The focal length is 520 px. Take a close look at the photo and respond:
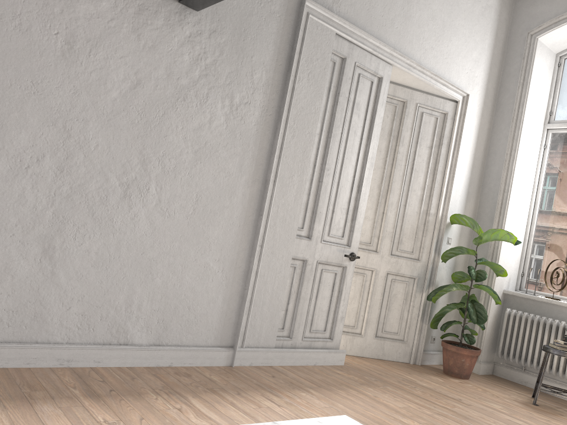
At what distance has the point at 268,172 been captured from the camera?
4091 mm

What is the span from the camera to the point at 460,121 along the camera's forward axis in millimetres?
5584

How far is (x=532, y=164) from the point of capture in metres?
5.92

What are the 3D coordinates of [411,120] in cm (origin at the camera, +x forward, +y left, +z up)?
(543, -133, 96)

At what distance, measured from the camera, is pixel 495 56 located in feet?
19.4

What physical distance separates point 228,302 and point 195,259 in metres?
0.45

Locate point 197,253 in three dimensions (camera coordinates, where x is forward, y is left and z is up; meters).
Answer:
(3.77, 0.62, -0.30)

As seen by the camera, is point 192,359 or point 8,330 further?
point 192,359

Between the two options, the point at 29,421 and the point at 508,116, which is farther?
the point at 508,116

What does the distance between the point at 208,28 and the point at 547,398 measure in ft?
15.0

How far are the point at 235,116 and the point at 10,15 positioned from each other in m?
1.54

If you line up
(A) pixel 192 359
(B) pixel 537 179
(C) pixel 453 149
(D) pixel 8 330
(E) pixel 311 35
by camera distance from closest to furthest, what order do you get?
(D) pixel 8 330 < (A) pixel 192 359 < (E) pixel 311 35 < (C) pixel 453 149 < (B) pixel 537 179

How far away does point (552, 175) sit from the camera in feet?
19.3

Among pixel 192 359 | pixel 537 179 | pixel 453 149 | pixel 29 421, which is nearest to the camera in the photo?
pixel 29 421

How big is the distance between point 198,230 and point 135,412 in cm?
138

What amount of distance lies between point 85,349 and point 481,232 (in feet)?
12.9

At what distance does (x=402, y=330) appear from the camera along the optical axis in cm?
544

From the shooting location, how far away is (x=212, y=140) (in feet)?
12.4

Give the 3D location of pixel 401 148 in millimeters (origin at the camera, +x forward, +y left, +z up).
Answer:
(5402, -1222, 659)

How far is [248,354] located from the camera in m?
4.10

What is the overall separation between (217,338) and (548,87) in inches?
187

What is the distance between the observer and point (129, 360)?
11.5 feet
